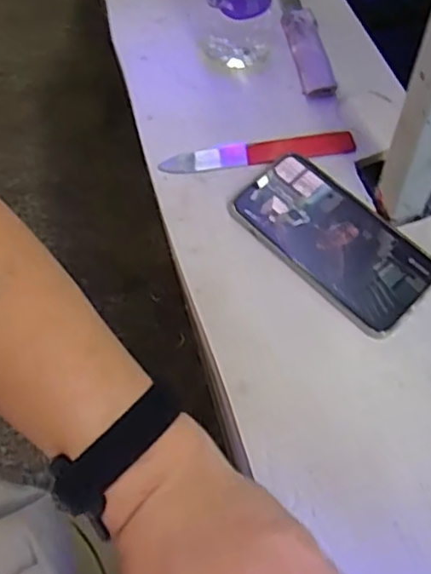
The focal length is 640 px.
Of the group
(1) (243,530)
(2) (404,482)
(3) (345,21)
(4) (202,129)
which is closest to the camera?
(1) (243,530)

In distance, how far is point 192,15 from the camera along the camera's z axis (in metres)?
0.60

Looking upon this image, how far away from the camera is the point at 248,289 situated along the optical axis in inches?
19.12

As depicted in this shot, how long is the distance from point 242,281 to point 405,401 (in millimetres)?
143

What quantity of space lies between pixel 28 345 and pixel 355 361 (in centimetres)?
23.1

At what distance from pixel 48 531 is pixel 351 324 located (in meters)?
0.27

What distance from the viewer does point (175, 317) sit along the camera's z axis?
1.23 metres

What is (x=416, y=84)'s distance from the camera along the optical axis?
0.39 meters

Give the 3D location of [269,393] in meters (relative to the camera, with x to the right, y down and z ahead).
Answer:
(0.038, 0.070, 0.453)

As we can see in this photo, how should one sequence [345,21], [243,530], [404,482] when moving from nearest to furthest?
[243,530] → [404,482] → [345,21]

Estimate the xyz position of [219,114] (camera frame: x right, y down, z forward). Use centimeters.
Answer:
(0.4, -15.6, 56.0)

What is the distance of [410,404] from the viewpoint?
1.468 ft

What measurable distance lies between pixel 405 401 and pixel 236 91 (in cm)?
30.7

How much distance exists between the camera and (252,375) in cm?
45.8

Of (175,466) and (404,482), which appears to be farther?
(404,482)

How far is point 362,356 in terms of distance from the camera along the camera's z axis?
0.46 m

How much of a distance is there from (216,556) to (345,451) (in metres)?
0.15

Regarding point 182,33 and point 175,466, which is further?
point 182,33

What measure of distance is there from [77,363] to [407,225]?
0.959 feet

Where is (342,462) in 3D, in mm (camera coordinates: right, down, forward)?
(84, 111, 433)

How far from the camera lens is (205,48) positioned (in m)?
0.59

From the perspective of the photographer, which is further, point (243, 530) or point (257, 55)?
point (257, 55)

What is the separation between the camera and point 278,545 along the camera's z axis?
308 mm
